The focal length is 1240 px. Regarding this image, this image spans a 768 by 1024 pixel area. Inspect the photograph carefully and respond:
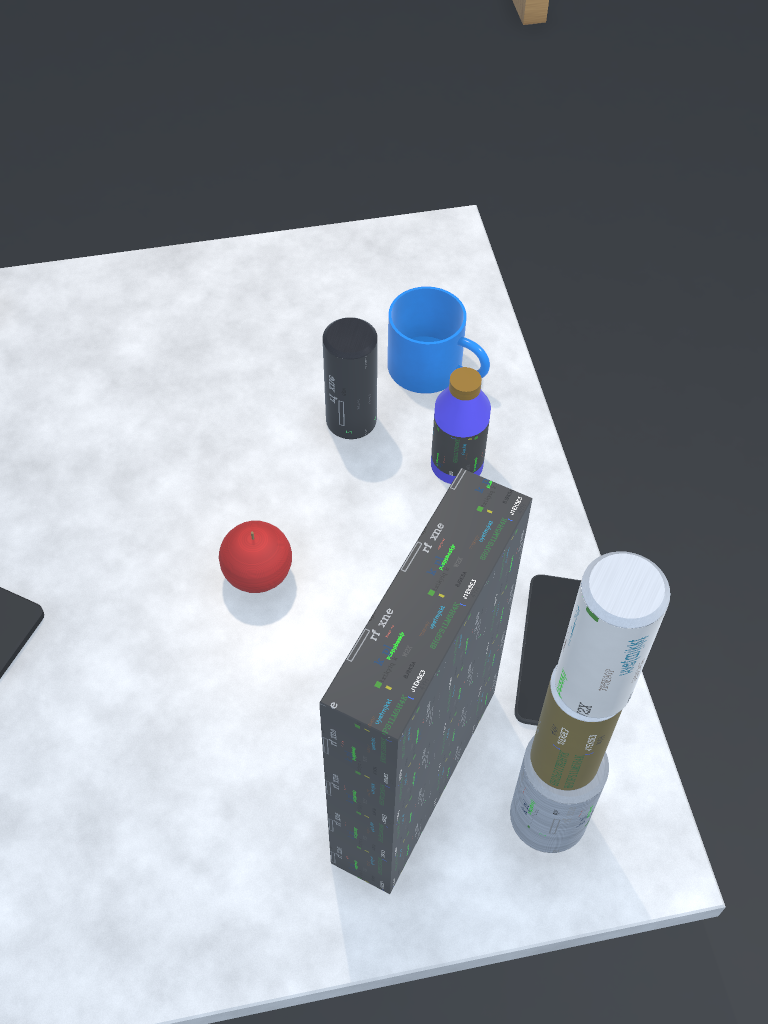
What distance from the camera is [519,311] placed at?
2.29 m

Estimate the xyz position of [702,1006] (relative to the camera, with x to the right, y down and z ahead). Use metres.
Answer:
(0.413, 0.641, 1.608)

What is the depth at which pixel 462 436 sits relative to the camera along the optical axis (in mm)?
1188

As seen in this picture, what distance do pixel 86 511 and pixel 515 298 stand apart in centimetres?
126.4

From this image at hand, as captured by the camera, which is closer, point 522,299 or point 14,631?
point 14,631

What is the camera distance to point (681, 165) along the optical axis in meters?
2.52

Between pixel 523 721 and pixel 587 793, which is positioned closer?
pixel 587 793

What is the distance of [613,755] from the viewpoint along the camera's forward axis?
109.4 centimetres

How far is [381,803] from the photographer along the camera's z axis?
86.4 centimetres

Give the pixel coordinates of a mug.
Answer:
(428, 324)

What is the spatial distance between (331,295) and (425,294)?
0.14 metres

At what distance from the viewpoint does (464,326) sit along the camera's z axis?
1.27 meters

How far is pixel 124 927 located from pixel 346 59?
2147 mm

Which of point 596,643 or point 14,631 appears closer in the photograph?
point 596,643

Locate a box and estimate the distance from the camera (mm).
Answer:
[420, 678], 787 mm

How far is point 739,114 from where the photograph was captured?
260.7 cm

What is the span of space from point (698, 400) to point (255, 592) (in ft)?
4.09

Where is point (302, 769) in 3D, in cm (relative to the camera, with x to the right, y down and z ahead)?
(-7.1, 22.5, 108.3)

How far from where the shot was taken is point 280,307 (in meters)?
1.39
